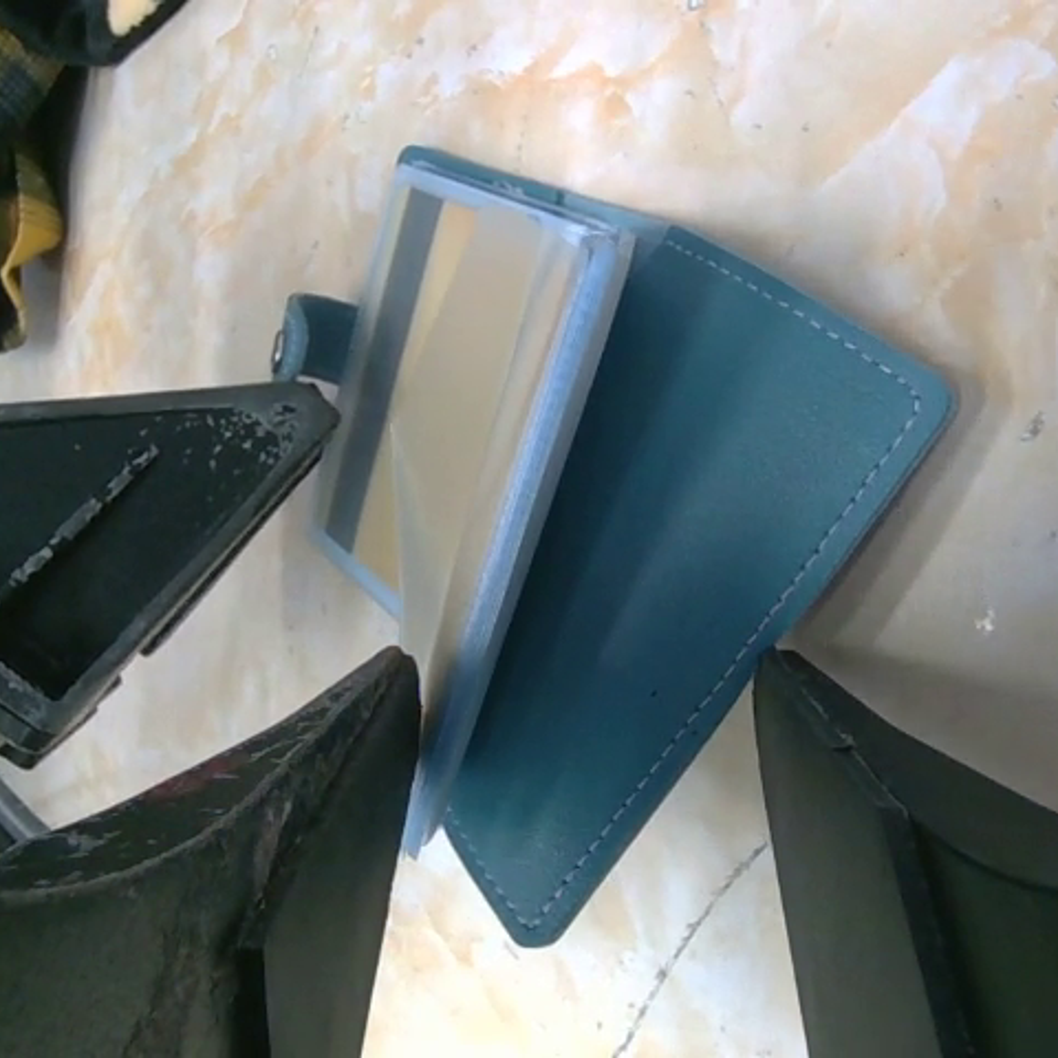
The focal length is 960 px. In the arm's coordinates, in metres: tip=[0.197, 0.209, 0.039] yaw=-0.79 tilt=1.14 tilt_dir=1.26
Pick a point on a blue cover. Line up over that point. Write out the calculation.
Blue cover: at (761, 424)
Going straight down, the gripper lands at: (630, 664)
Error right in the image ≈ 0.022 m
Error up in the image ≈ 0.037 m
Image right, in the arm's axes = (cos(yaw), sin(yaw)) = (cos(-0.79), sin(-0.79)) = (0.704, -0.710)
Image up, in the arm's axes = (-sin(yaw), cos(yaw)) = (0.710, 0.704)
Move = error right × image right + error up × image up = 0.022 × (0.704, -0.710) + 0.037 × (0.710, 0.704) = (0.042, 0.010) m
Goal = tip + move = (0.197, 0.209) + (0.042, 0.010) = (0.239, 0.219) m
Distance to move = √(0.042² + 0.010²) = 0.043 m
Lined up already (within 0.02 m)? 0.043 ≥ 0.02, so no
